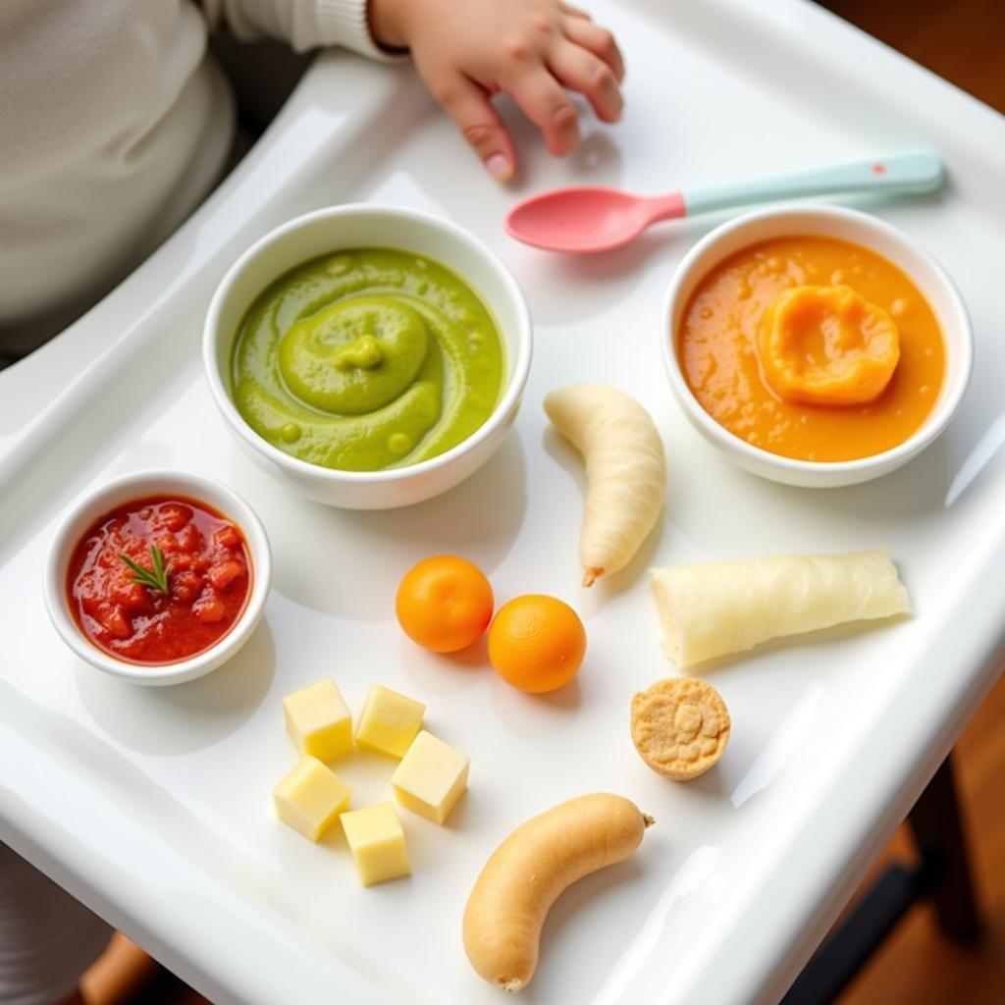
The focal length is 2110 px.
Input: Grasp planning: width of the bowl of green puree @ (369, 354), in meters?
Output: 0.102 m
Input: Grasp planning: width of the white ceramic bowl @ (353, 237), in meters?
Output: 0.098 m
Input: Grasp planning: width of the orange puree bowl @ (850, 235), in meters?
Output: 0.098 m
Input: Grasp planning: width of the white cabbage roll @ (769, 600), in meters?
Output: 0.024 m
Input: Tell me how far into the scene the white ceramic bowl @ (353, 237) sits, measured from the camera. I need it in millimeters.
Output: 675 mm
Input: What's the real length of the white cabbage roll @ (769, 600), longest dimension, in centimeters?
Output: 7.2 cm
